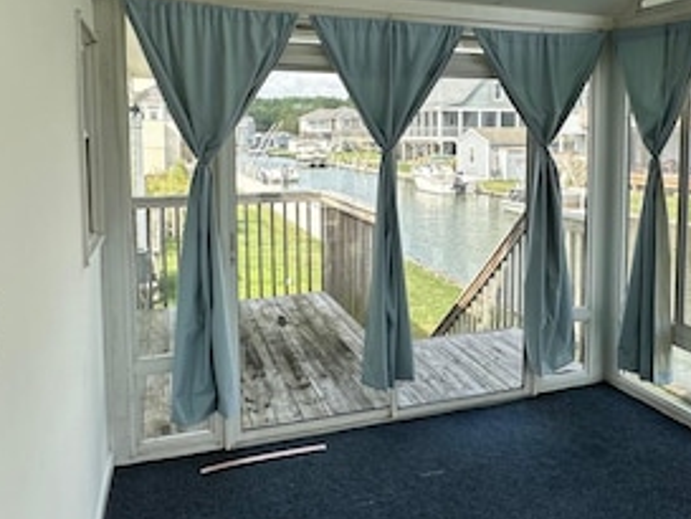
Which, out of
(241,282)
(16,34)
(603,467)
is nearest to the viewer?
(16,34)

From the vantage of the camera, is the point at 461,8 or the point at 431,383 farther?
the point at 431,383

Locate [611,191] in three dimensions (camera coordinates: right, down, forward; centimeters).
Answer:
(160, -42, 359)

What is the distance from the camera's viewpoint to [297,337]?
163 inches

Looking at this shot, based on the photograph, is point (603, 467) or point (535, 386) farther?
point (535, 386)

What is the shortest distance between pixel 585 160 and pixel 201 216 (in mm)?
2183

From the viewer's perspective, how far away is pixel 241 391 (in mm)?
3549

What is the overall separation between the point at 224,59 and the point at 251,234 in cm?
96

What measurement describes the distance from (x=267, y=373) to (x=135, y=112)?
1.62 meters

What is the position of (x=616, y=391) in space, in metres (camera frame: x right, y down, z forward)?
(1.63, 0.76, 3.71)

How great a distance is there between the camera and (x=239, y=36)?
2865 mm

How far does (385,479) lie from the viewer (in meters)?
2.96

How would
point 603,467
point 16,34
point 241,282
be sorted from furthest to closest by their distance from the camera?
1. point 241,282
2. point 603,467
3. point 16,34

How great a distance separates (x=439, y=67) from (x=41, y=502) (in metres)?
2.40

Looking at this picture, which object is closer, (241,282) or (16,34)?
(16,34)

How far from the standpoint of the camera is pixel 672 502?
263 centimetres

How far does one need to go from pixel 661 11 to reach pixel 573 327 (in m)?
1.82

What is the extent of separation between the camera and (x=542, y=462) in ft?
9.90

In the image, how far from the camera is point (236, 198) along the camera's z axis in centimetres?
316

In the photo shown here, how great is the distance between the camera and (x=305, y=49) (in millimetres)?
3111

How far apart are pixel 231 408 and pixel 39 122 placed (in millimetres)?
1881

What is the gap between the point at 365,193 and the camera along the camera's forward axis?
11.2 feet

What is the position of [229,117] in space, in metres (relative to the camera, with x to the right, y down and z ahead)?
(-0.50, -0.66, 2.91)
